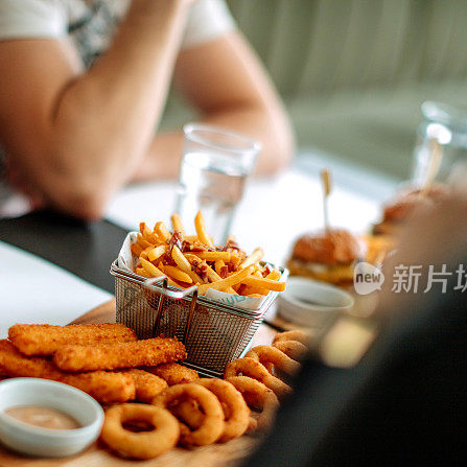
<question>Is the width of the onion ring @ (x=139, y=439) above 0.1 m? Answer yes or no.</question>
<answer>no</answer>
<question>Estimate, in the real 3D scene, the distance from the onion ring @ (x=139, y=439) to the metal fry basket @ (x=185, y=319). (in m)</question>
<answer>0.150</answer>
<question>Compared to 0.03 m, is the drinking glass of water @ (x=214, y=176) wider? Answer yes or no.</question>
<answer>yes</answer>
